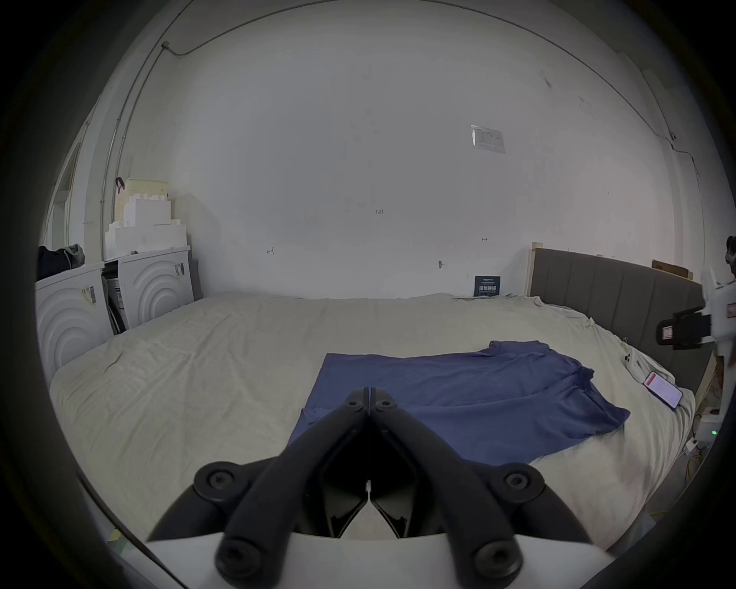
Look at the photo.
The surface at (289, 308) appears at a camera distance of 38 inches.
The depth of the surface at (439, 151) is 40 inches.
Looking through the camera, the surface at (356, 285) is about 48 inches away.
